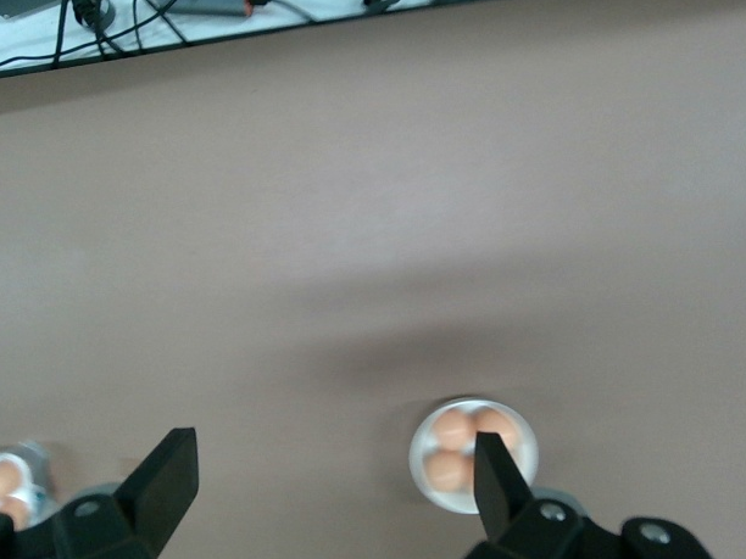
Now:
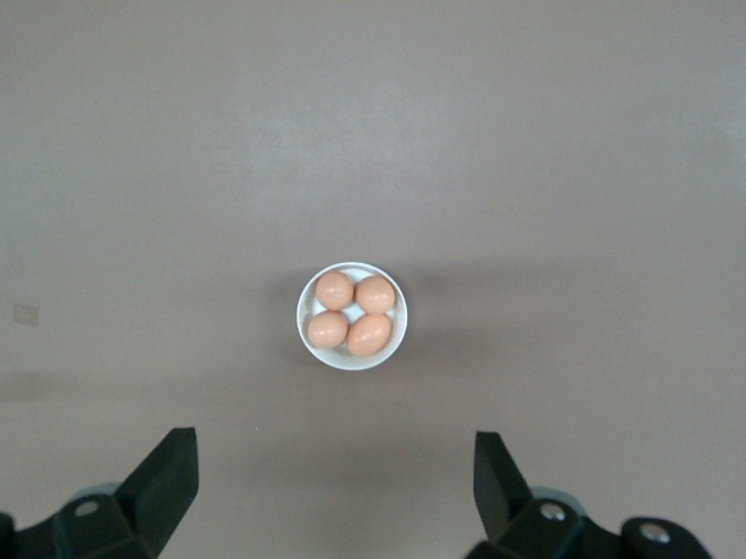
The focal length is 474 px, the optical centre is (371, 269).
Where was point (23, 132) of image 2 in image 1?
[127, 285]
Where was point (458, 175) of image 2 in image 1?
[569, 294]
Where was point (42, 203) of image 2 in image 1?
[145, 353]
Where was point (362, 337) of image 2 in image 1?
hidden
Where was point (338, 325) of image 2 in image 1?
[460, 467]
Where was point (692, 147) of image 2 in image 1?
out of view
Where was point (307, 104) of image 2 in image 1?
[406, 234]
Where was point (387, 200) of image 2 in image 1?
[495, 325]
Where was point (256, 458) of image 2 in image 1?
out of view
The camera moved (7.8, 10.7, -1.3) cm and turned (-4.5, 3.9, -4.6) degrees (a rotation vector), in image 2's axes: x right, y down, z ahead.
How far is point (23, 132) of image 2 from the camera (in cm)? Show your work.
Match in image 1: (127, 285)
Lens distortion: small
Corrected for the turn = (127, 285) rotated by (4.5, -3.9, 4.6) degrees = (85, 226)
Disparity in y = 226 - 132 = 94 px
Pixels from centre = 226 - 269 = -43 px
Depth = (focal length * move down - pixels from centre * move ahead) / disparity = (474 * 10.7 - (-43) * (-1.3)) / 94 = (5071.8 - 55.9) / 94 = 5015.9 / 94 = 53.4 cm
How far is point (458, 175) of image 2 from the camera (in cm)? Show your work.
Match in image 1: (569, 294)
Lens distortion: small
Corrected for the turn = (569, 294) rotated by (4.5, -3.9, 4.6) degrees = (531, 271)
Disparity in y = 271 - 175 = 96 px
Pixels from centre = 271 - 269 = 2 px
Depth = (focal length * move down - pixels from centre * move ahead) / disparity = (474 * 10.7 - 2 * (-1.3)) / 96 = (5071.8 - (-2.6)) / 96 = 5074.4 / 96 = 52.9 cm
